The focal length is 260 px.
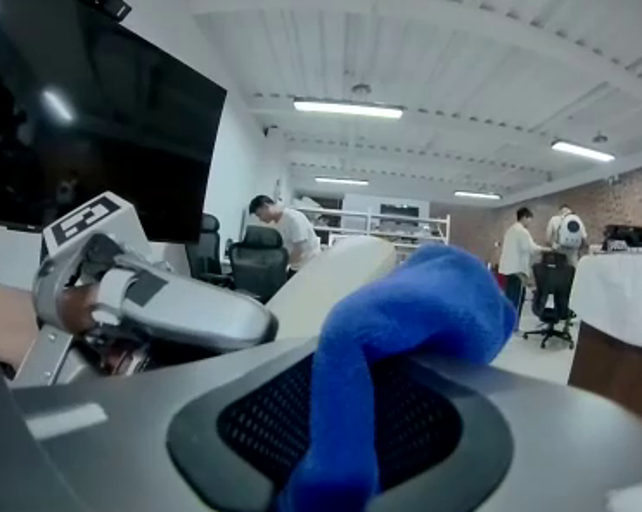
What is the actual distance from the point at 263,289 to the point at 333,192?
314.2 centimetres

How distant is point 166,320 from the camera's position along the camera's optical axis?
4.83 inches

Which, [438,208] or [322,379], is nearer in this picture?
[322,379]

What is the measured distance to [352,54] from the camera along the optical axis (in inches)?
82.59

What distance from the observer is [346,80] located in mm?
2543

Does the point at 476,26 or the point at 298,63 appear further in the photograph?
the point at 298,63

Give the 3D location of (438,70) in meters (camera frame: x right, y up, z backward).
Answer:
(1.201, 1.901, -2.096)

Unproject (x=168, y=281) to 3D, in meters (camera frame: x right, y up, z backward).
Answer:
(-0.082, -0.015, -0.134)

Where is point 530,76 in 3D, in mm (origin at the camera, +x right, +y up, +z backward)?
(2172, 1800, -1797)

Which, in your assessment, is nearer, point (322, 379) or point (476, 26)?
point (322, 379)

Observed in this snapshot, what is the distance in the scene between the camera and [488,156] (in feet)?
12.66

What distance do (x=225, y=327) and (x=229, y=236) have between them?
3.20 metres

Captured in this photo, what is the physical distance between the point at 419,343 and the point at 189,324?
0.342 ft

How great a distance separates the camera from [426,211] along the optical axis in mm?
4383

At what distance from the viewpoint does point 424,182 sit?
14.601ft

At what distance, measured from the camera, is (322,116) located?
135.87 inches

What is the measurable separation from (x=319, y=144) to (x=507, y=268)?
3529 millimetres

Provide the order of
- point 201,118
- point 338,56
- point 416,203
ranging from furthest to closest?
point 416,203 → point 338,56 → point 201,118

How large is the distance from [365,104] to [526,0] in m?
1.72

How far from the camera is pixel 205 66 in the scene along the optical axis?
192.5cm

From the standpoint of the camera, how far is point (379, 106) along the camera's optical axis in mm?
2300

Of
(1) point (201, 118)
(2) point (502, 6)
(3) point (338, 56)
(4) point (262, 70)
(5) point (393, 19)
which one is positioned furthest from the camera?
(4) point (262, 70)

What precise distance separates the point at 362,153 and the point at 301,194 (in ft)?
4.53
